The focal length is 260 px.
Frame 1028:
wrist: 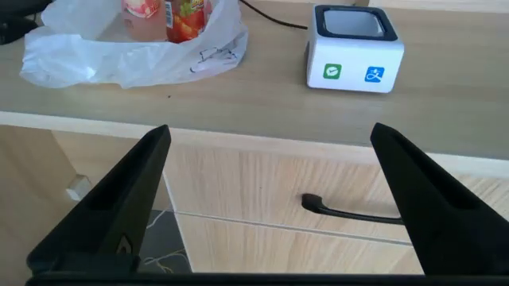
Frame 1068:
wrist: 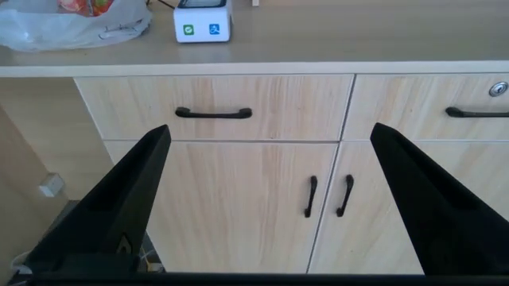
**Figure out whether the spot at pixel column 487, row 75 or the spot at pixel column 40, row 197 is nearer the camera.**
the spot at pixel column 487, row 75

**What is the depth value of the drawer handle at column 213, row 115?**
~42.8 cm

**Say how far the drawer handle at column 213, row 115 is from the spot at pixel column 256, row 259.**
~50.8 cm

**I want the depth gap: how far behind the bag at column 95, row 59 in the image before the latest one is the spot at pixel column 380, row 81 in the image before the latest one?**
~7.2 cm

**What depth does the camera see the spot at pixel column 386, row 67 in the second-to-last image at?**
~27.7 cm

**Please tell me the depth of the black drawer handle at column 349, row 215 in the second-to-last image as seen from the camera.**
~27.5 cm

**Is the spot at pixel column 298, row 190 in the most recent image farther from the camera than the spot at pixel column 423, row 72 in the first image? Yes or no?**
yes

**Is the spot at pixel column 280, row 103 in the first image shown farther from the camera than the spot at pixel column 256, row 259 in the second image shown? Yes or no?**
no

